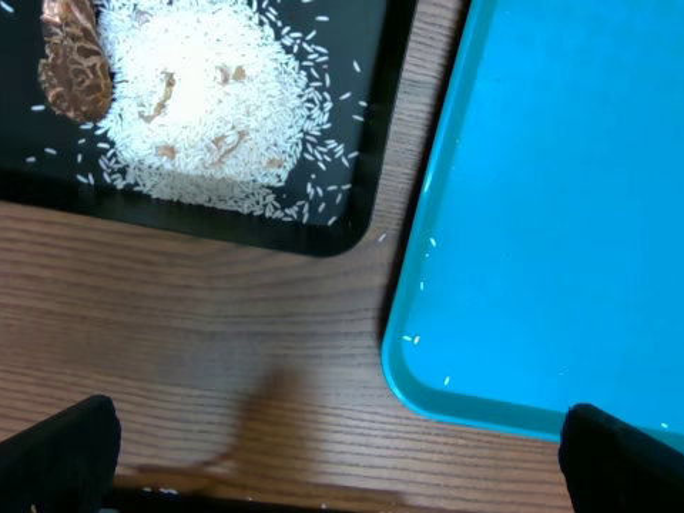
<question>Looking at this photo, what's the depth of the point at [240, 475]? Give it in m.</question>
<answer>About 0.321 metres</answer>
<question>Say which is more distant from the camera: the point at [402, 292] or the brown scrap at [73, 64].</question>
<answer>The point at [402, 292]</answer>
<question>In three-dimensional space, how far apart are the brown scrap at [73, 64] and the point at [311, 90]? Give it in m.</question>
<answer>About 0.121 metres</answer>
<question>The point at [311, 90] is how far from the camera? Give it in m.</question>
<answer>About 0.257 metres</answer>
